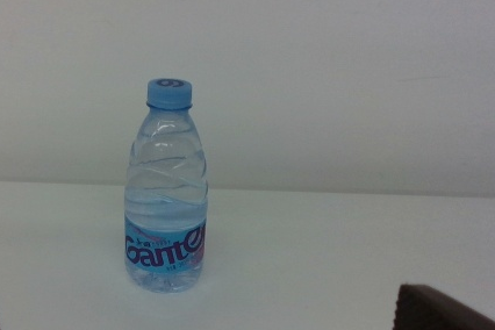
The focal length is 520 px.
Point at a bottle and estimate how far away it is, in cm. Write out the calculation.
Position in the image: (167, 181)
Opposite edges: (126, 185), (207, 185)
Size in the image = 207 - 126 = 81 px
Physical size ~ 6.3 cm
Distance = focal length * physical size / size in the image = 520 * 6.3 / 81 = 40.4 cm
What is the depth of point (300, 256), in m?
0.50
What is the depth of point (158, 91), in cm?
37.1
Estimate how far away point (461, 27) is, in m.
0.58
